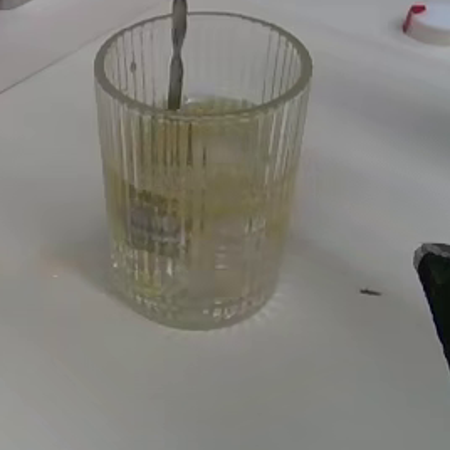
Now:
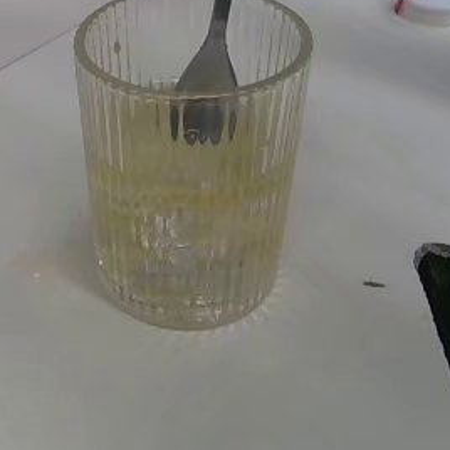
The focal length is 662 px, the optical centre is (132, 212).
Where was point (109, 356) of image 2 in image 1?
[121, 353]
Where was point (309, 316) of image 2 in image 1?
[308, 320]
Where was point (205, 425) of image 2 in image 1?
[208, 418]
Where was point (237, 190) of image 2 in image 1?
[241, 202]
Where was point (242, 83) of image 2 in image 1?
[248, 105]
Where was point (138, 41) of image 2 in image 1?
[153, 62]
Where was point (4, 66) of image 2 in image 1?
[26, 77]
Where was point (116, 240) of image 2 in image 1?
[129, 246]
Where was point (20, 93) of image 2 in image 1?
[42, 103]
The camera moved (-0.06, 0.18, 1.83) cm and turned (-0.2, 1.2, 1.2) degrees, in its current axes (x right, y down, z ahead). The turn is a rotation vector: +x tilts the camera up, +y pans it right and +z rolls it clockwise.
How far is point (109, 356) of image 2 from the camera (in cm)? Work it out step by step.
Match in image 1: (121, 353)
Lens distortion: small
With the camera's turn undone = (121, 353) rotated by (0.2, -1.2, -1.2) degrees = (110, 351)
Shift in y = 351 - 356 = -5 px, too small to triangulate
Depth ≈ 22.4 cm
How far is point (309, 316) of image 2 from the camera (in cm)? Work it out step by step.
Match in image 1: (308, 320)
Lens distortion: small
With the camera's turn undone = (308, 320) rotated by (0.2, -1.2, -1.2) degrees = (295, 314)
Shift in x = 295 - 309 = -14 px
Pixels from centre = 295 - 132 = 163 px
Depth = (focal length · move right - pixels from centre · move ahead) / shift = (662 · (-0.06) - 163 · 1.83) / (-14) = (-39.72 - 298.29) / (-14) = -338.01 / (-14) = 24.1 cm
